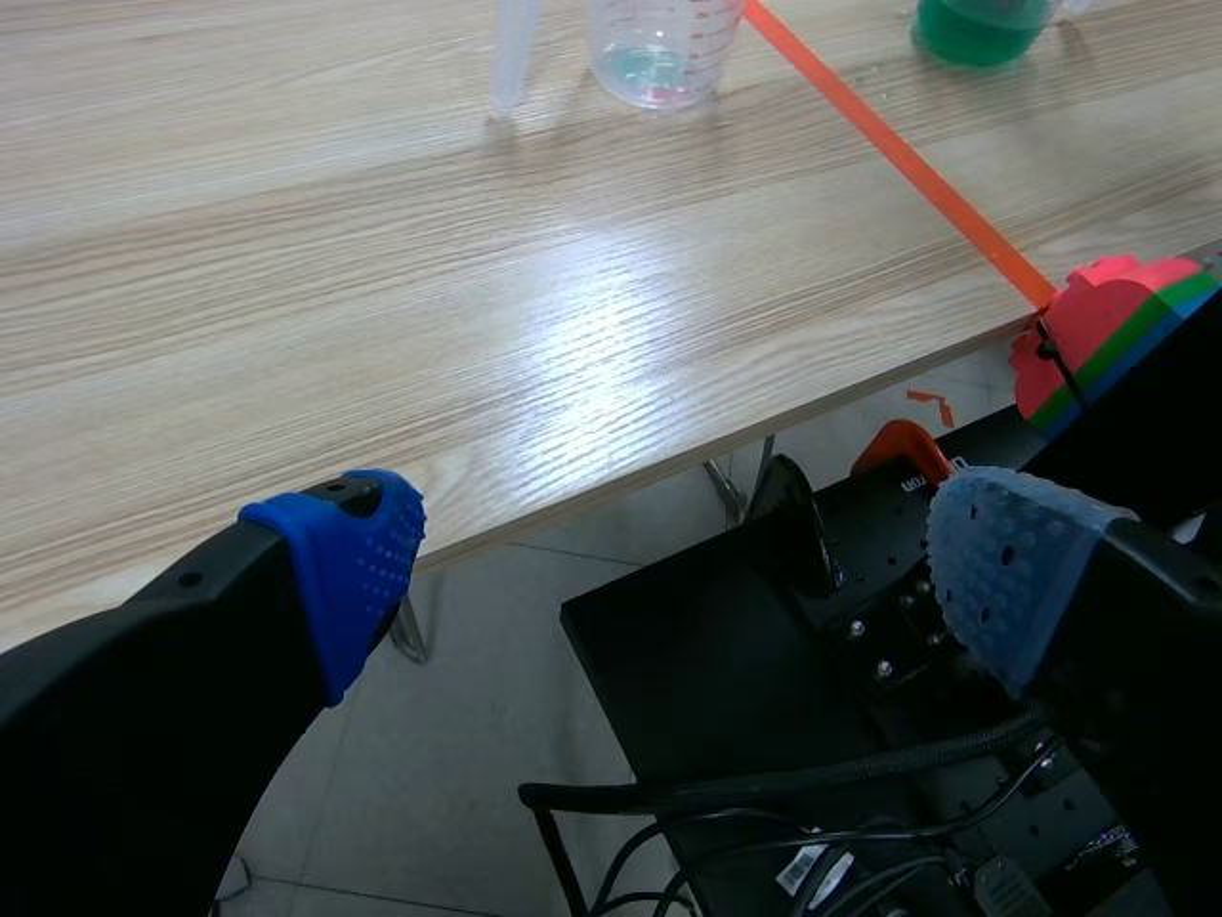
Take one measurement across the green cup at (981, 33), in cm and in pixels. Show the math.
Real size ≈ 7.0 cm
Edges: (917, 33), (1039, 33)
Size in the image = 1039 - 917 = 122 px
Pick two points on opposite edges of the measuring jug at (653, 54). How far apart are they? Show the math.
Real size ≈ 7.2 cm
Edges: (590, 54), (728, 54)
Size in the image = 728 - 590 = 138 px
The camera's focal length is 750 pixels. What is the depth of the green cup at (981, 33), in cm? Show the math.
Distance = focal length × real size / size in the image = 750 × 7.0 / 122 = 43.0 cm
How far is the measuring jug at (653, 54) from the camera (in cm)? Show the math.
Distance = focal length × real size / size in the image = 750 × 7.2 / 138 = 39.1 cm
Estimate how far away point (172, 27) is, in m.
0.400
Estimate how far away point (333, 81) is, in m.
0.392
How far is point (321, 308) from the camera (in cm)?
31.3
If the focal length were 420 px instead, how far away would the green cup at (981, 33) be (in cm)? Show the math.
Distance = focal length × real size / size in the image = 420 × 7.0 / 122 = 24.1 cm
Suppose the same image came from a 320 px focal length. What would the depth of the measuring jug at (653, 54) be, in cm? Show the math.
Distance = focal length × real size / size in the image = 320 × 7.2 / 138 = 16.7 cm
